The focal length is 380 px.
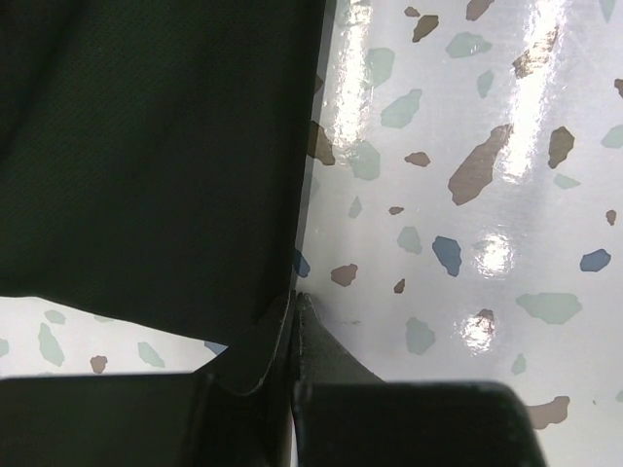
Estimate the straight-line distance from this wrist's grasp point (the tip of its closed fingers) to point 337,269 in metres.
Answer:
0.020

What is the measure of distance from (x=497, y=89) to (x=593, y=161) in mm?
39

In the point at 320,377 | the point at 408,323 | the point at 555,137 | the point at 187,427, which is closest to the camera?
the point at 187,427

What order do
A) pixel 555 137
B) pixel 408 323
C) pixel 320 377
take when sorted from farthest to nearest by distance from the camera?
pixel 408 323 > pixel 555 137 > pixel 320 377

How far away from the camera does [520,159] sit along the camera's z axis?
12.9cm

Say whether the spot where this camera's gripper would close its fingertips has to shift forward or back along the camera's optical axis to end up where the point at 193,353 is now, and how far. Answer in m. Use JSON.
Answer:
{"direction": "forward", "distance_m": 0.021}

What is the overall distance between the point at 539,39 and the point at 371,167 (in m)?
0.067

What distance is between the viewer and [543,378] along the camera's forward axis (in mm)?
141

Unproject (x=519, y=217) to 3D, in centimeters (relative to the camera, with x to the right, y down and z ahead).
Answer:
(7.1, -0.7, 13.2)

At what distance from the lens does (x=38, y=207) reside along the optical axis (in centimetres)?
14.8

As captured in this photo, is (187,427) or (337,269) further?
(337,269)

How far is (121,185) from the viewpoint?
0.479 feet

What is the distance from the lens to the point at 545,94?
0.405ft

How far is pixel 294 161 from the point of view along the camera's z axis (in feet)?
0.452

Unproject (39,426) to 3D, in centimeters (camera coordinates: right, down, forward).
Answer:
(-2.3, 1.5, 3.1)

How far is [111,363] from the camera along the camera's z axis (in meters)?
0.180

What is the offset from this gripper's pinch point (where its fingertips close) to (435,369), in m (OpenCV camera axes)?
(0.054, 0.028, 0.000)

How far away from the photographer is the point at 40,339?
7.31 inches

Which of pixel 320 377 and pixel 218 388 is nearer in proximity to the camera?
pixel 218 388

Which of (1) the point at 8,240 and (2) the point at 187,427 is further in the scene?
(1) the point at 8,240

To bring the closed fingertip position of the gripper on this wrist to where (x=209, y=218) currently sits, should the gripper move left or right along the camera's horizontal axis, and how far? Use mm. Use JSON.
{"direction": "left", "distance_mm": 33}

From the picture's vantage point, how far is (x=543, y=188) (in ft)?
0.422

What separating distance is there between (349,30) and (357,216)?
0.066 m

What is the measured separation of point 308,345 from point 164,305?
0.086m

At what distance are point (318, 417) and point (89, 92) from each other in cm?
15.3

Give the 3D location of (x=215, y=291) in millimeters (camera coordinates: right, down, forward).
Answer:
(-40, 21, 147)
